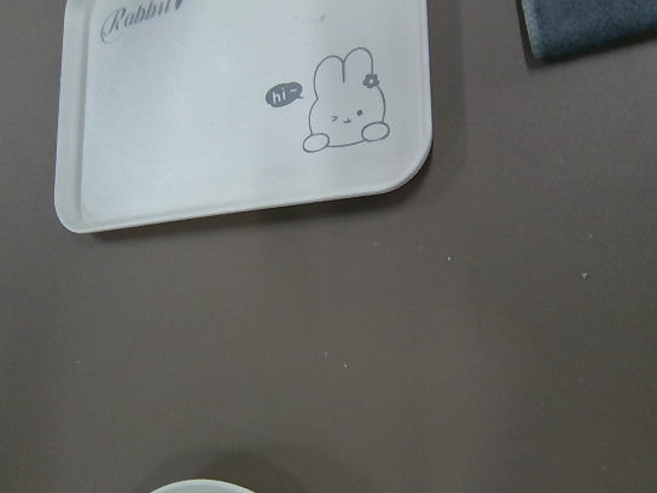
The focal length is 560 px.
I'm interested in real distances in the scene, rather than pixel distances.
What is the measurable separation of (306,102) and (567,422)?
249mm

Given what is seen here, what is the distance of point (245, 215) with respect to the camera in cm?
38.5

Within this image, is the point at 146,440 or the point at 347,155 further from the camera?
the point at 146,440

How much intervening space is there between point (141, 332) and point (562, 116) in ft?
1.033

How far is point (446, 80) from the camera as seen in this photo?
333 millimetres

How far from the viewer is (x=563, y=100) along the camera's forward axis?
300 mm

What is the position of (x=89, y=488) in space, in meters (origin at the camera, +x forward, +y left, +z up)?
(0.413, 0.175, -0.178)

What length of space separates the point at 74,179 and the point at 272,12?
210 mm

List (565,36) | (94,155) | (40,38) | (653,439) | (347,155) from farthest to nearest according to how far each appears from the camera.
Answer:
(40,38) → (94,155) → (347,155) → (565,36) → (653,439)

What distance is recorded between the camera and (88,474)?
415 mm

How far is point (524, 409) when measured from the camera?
28.5cm

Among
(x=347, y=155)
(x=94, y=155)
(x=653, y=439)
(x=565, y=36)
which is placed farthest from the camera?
(x=94, y=155)

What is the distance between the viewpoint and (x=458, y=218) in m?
0.317

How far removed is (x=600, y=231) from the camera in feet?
0.924

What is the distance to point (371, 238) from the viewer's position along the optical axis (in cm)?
33.9

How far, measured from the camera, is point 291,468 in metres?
0.341

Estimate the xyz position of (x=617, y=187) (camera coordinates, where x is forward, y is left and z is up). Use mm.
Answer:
(281, -148, 30)

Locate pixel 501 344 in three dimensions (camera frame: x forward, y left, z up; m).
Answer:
(0.295, -0.093, -0.053)

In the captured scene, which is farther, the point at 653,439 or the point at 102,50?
the point at 102,50

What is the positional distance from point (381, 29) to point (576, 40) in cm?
12.0

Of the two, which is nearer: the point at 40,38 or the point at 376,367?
the point at 376,367

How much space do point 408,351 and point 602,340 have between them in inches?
4.02

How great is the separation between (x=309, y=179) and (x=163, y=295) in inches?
5.50
